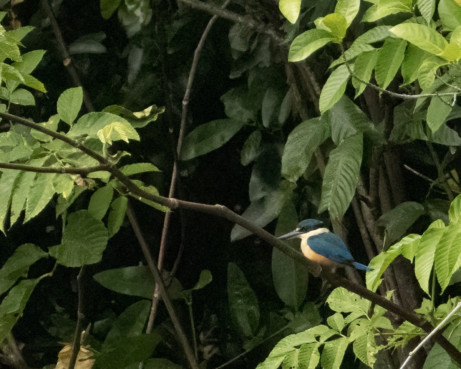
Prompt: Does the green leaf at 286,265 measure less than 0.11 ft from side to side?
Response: no

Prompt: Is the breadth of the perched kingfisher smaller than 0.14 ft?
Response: no

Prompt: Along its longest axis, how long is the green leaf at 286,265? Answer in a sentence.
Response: End to end, the green leaf at 286,265 spans about 0.8 ft.

